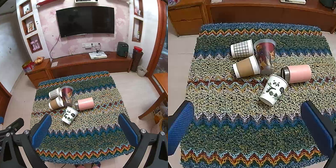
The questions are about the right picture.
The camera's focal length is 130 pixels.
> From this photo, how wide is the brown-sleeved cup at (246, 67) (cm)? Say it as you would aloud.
Eight centimetres.
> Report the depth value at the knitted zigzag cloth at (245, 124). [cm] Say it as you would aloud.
Thirty-nine centimetres.
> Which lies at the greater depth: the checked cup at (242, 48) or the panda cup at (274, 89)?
The checked cup.
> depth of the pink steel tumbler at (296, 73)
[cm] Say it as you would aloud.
Forty-three centimetres.
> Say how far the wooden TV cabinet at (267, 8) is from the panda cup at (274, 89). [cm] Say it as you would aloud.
One hundred seventeen centimetres.
